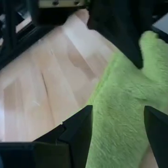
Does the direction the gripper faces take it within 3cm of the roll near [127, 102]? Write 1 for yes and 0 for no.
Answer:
1
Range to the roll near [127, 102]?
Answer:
In camera coordinates, the roll near [127, 102] has a depth of 14.2cm.
